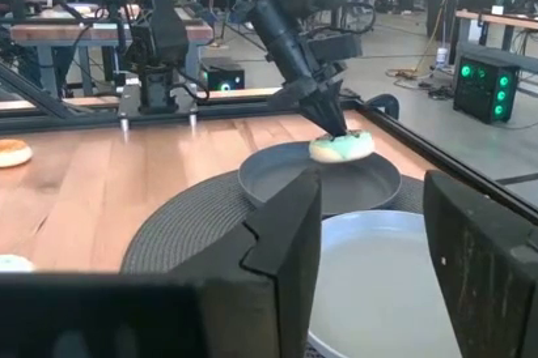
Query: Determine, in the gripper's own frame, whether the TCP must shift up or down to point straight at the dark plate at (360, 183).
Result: Down
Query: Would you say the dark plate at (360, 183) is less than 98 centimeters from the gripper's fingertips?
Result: Yes
